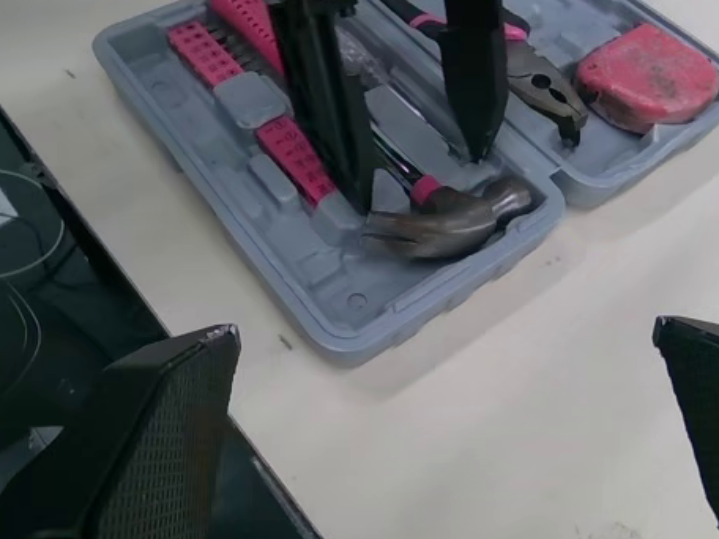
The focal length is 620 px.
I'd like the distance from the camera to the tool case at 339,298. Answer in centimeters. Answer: Approximately 23.6 cm.
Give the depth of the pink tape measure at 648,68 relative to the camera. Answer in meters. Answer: Roughly 0.291 m.
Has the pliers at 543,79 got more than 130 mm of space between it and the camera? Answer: Yes.
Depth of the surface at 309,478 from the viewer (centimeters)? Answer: About 20.7 cm.
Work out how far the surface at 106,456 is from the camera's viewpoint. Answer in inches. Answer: Somewhere near 2.5 in.
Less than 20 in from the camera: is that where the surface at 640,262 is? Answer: Yes.
